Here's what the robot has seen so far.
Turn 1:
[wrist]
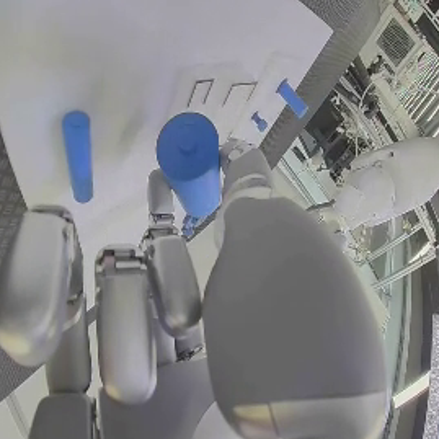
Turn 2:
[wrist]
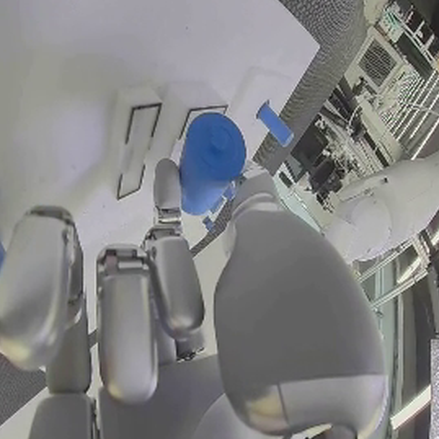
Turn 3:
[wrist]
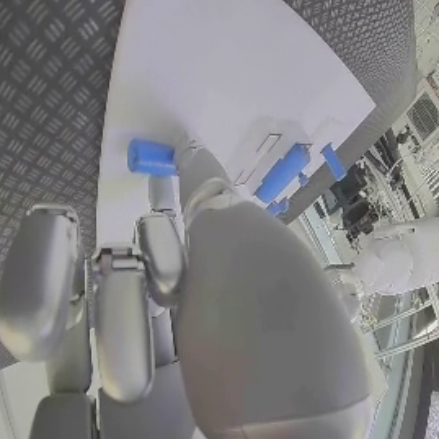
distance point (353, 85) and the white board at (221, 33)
18.7 cm

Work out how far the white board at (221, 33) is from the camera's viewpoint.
8.8 cm

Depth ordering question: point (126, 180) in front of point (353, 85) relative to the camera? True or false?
true

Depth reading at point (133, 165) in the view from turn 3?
10.8 cm

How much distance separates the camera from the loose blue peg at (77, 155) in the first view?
9.6 cm

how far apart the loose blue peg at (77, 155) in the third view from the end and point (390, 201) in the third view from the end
44.3 cm

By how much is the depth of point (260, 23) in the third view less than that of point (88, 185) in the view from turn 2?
2.2 cm

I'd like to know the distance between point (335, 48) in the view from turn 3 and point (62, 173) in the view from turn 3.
19.7 cm

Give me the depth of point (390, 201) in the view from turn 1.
32.6 cm

